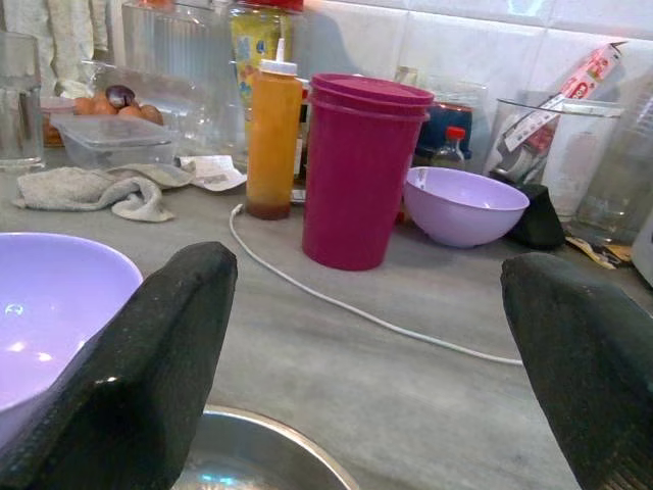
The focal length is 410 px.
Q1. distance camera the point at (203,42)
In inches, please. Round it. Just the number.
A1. 26

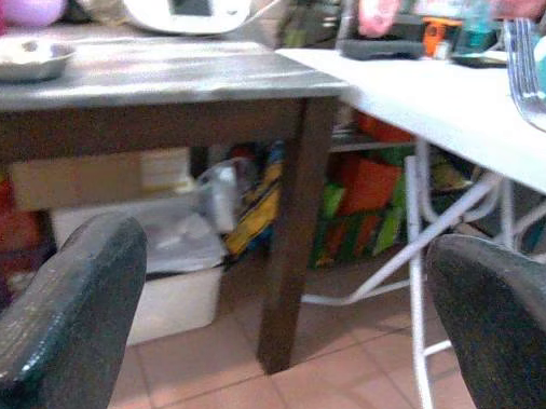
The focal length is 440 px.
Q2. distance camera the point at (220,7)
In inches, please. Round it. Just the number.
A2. 37

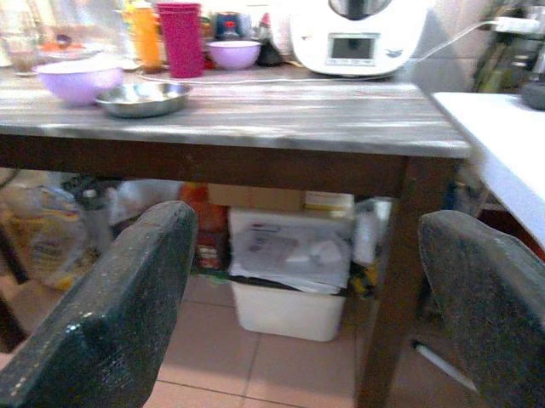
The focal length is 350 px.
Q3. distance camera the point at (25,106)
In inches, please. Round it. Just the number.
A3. 24

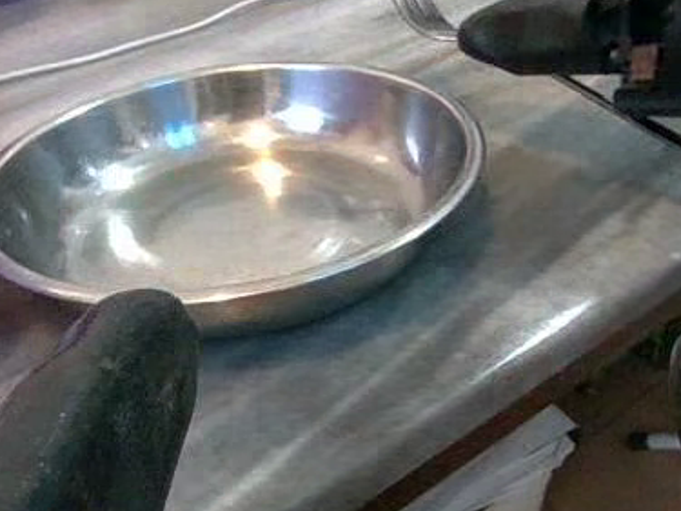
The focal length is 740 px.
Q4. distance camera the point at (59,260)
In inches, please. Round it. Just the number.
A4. 9

